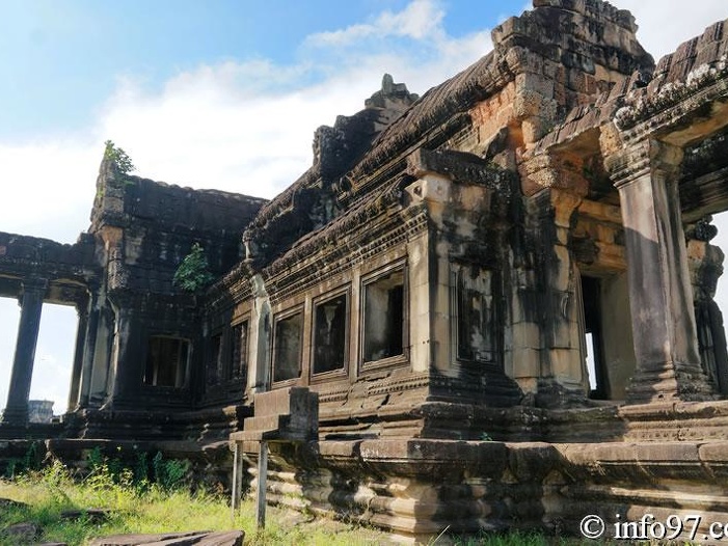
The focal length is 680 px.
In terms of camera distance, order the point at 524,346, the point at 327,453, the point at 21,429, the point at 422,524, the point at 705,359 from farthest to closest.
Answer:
1. the point at 21,429
2. the point at 705,359
3. the point at 524,346
4. the point at 327,453
5. the point at 422,524

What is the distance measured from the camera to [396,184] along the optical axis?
8483 millimetres

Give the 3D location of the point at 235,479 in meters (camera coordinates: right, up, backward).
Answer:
(-1.39, -2.23, -7.32)

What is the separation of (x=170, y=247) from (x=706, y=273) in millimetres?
11080

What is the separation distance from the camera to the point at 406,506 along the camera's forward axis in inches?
225

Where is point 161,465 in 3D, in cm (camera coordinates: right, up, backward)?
(-357, -339, -1189)

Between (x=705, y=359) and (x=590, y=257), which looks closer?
(x=590, y=257)

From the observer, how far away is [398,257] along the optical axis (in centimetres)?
874

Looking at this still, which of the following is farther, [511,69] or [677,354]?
[511,69]

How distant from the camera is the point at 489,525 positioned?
5911 mm

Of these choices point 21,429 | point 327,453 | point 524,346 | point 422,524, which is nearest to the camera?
point 422,524

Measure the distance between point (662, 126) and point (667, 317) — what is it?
1.93 metres

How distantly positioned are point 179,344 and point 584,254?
11.3 m

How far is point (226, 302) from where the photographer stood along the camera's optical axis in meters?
14.2

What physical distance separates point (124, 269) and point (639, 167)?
1140cm

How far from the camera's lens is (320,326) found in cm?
1081

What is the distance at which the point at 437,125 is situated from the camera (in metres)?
10.5

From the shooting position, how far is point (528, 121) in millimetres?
8743

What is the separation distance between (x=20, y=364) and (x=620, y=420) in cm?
1332

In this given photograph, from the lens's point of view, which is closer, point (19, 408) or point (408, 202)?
point (408, 202)

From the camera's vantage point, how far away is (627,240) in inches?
282

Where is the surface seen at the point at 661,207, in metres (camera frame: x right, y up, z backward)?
(3.04, 0.68, -6.99)

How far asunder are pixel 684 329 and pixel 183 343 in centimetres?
1236
